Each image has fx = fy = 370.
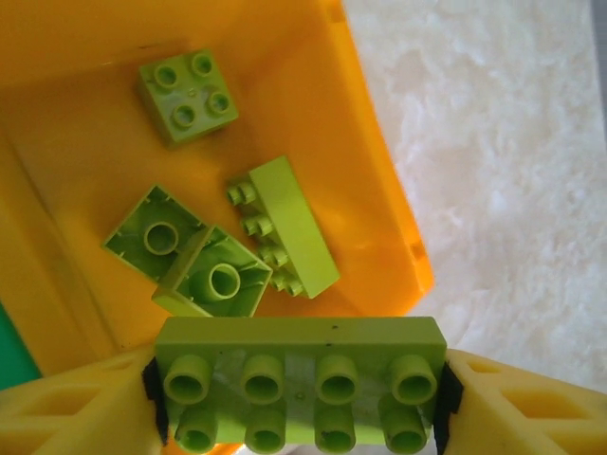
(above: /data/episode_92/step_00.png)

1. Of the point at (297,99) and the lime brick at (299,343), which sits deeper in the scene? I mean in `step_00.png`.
the point at (297,99)
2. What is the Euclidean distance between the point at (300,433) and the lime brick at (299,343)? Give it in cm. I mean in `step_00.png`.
2.6 cm
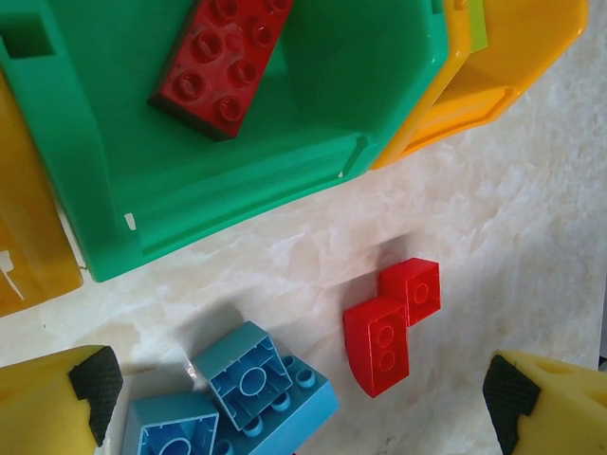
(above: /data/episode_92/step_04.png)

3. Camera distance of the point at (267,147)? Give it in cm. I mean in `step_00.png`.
17.7 cm
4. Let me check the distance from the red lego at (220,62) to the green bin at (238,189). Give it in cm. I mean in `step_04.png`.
5.0 cm
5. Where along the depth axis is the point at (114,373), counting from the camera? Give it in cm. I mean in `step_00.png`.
7.6 cm
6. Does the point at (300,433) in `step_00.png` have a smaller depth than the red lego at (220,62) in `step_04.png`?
yes
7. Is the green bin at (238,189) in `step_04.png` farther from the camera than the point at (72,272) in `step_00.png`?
no
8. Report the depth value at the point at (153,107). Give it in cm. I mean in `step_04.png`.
14.4 cm
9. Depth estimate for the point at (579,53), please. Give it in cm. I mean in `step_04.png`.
36.0 cm
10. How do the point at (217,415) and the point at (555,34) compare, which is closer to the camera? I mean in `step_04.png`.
the point at (217,415)
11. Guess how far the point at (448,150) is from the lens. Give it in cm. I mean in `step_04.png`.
26.0 cm
